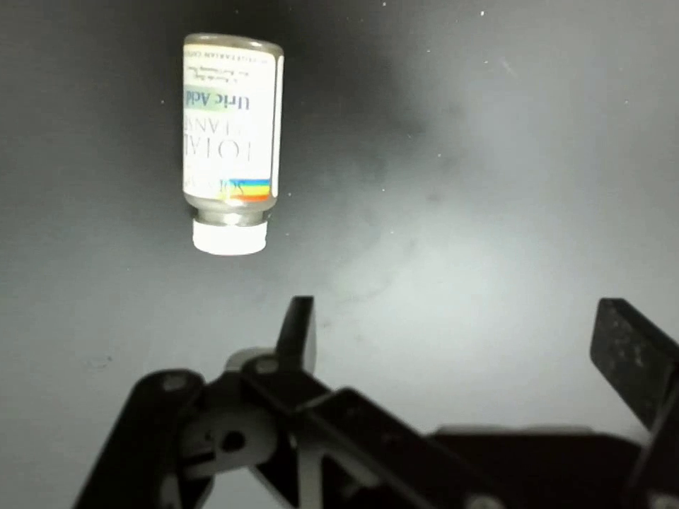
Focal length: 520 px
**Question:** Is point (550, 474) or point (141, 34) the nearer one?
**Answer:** Closer: point (550, 474)

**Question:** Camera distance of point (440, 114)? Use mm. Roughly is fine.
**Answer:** Close to 308 millimetres.

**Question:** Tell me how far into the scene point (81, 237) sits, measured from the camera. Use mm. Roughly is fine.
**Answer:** Close to 317 millimetres.

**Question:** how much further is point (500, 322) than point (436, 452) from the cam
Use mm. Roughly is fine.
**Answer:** Something like 268 millimetres.

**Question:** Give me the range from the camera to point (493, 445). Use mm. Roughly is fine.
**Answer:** I'd estimate 92 millimetres.

